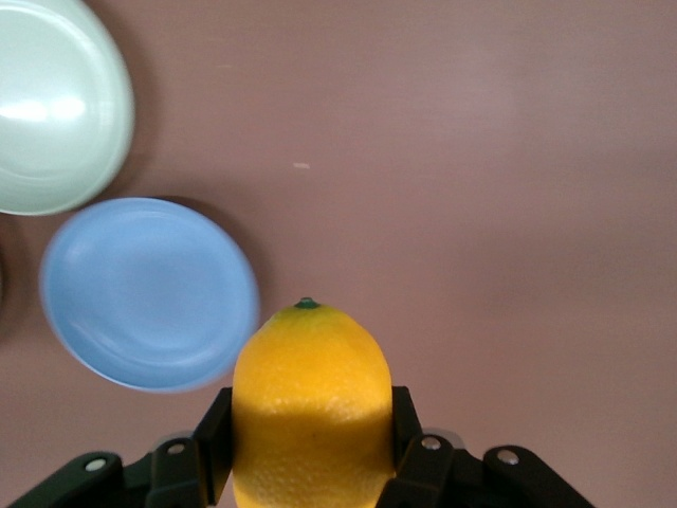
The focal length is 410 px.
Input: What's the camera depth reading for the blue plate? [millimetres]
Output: 398 millimetres
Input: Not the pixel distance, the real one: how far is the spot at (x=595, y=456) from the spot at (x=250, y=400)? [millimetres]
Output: 520 millimetres
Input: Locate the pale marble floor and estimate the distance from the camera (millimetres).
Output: This photo doesn't show any pale marble floor.
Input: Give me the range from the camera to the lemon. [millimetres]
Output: 124 millimetres
